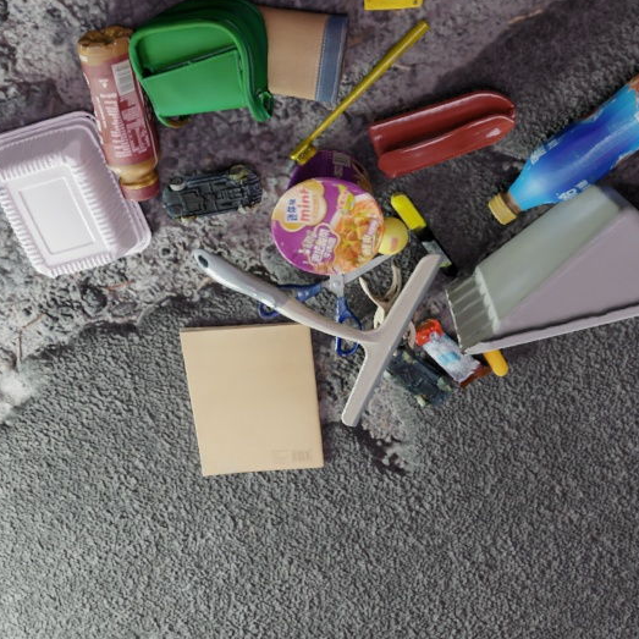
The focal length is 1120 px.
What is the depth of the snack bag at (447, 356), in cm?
126.8
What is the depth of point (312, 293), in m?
1.23
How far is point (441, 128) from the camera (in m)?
1.08
